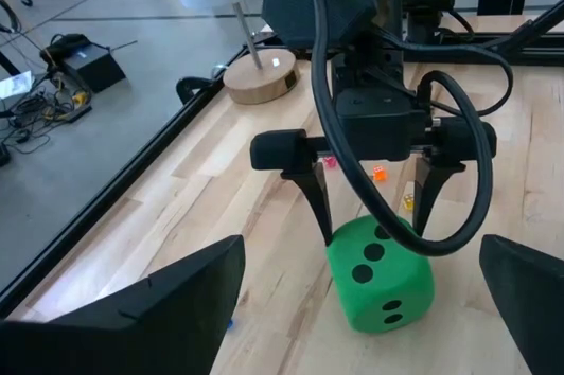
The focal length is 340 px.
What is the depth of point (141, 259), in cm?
42.6
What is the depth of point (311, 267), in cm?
37.5
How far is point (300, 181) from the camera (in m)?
0.272
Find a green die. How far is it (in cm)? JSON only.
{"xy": [384, 279], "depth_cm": 26.7}
